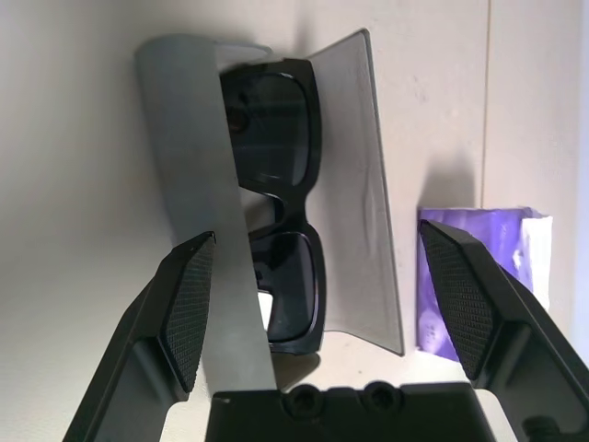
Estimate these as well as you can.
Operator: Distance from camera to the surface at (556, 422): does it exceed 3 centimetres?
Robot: Yes.
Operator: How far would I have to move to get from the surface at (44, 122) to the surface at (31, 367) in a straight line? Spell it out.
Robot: Nine centimetres.
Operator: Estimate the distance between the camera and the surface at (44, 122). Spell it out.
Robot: Thirteen centimetres.
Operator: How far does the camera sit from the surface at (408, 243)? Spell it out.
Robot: Thirty centimetres.
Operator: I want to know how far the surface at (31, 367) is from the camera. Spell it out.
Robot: Thirteen centimetres.
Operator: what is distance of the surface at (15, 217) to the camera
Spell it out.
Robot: Twelve centimetres.
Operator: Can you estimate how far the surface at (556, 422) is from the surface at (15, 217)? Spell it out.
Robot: Sixteen centimetres.
